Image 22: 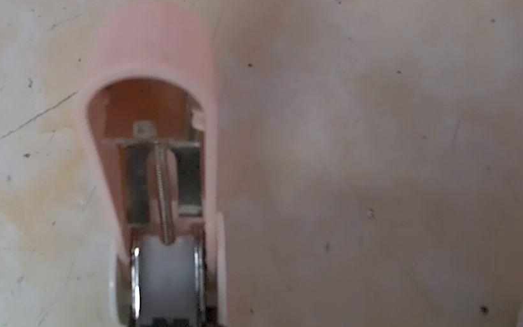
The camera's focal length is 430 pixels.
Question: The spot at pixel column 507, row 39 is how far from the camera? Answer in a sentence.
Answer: The spot at pixel column 507, row 39 has a depth from the camera of 5.5 inches.

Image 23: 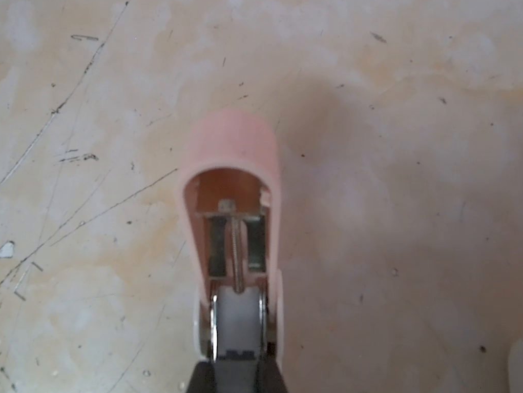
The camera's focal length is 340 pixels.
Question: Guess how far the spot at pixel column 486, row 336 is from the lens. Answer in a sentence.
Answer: Looking through the camera, the spot at pixel column 486, row 336 is about 5.0 inches away.

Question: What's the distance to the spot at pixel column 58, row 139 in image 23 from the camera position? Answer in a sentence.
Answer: Relative to the camera, the spot at pixel column 58, row 139 in image 23 sits at a depth of 5.4 inches.

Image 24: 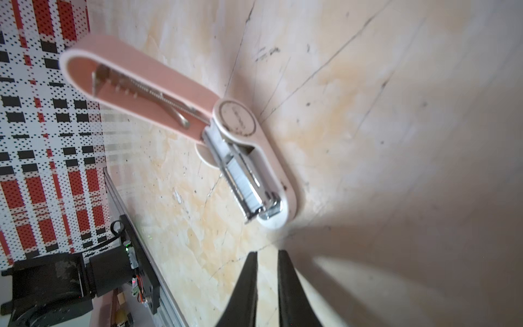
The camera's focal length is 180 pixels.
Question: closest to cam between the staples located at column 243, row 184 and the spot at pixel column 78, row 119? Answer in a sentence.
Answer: Of the staples located at column 243, row 184 and the spot at pixel column 78, row 119, the lower depth value goes to the staples located at column 243, row 184.

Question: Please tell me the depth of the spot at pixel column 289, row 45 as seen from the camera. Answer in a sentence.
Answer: The photo places the spot at pixel column 289, row 45 at a depth of 3.2 inches.

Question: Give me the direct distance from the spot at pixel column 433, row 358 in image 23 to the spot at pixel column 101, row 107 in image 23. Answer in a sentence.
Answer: The straight-line distance between the spot at pixel column 433, row 358 in image 23 and the spot at pixel column 101, row 107 in image 23 is 6.1 inches.

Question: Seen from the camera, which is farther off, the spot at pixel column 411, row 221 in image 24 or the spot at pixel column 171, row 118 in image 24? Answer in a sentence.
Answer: Between the spot at pixel column 411, row 221 in image 24 and the spot at pixel column 171, row 118 in image 24, the object deeper in the scene is the spot at pixel column 171, row 118 in image 24.

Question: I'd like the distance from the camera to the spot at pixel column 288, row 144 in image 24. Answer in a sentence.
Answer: The spot at pixel column 288, row 144 in image 24 appears at a camera distance of 3.5 inches.

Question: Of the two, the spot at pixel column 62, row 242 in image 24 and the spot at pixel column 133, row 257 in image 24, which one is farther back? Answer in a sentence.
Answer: Looking at the spot at pixel column 62, row 242 in image 24 and the spot at pixel column 133, row 257 in image 24, the one further back is the spot at pixel column 62, row 242 in image 24.

